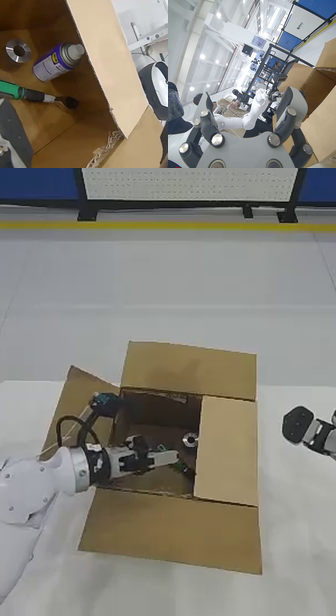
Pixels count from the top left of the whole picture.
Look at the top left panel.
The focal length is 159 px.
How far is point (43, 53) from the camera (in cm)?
32.5
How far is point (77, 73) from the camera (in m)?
0.332
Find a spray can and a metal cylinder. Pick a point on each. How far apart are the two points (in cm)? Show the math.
Spray can: pixel (56, 60), depth ≈ 24.7 cm
Metal cylinder: pixel (18, 49), depth ≈ 24.3 cm
Difference in the image plane ≈ 6.2 cm
Depth difference = 24.7 − 24.3 = 0.4 cm
Total distance = √(difference in the image plane² + depth difference²) = √(6.2² + 0.4²) = 6.2 cm
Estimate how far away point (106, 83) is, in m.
0.202
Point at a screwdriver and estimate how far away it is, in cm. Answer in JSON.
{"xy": [4, 90], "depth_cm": 24.1}
